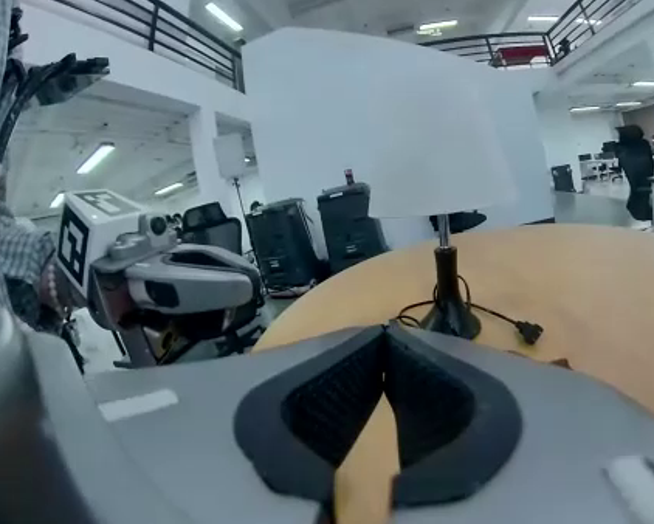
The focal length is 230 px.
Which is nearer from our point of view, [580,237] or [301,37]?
[580,237]

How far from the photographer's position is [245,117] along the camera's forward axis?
2769 millimetres

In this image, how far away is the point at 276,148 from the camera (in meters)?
2.796

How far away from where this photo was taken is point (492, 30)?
10.410 ft

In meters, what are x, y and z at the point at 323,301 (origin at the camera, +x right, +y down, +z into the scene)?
(-0.010, 0.094, 0.574)

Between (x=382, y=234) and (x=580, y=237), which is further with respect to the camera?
(x=382, y=234)

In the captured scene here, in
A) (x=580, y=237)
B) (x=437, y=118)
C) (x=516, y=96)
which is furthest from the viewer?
(x=516, y=96)

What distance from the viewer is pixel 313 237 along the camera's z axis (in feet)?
8.987

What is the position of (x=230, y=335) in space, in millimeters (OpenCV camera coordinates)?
(-638, 487, 1560)

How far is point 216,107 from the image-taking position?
2.286 meters

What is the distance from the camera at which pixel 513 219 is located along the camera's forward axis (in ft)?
7.271

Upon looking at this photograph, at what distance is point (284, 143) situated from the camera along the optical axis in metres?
2.738

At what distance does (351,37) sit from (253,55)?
4.717 ft

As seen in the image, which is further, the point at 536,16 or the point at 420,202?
the point at 536,16

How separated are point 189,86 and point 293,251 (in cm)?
202.5

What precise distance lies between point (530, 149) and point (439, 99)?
3062mm

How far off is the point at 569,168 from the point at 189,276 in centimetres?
638.4

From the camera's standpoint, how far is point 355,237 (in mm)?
2203

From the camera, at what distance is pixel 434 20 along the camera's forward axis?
372.9cm

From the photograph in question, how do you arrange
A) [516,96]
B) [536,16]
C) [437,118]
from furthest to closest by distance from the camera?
[536,16] → [516,96] → [437,118]

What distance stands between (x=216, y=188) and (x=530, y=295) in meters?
2.650

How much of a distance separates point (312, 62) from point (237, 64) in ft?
4.227

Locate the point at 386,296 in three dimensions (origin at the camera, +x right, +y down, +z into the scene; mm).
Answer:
(127, 79, 502)
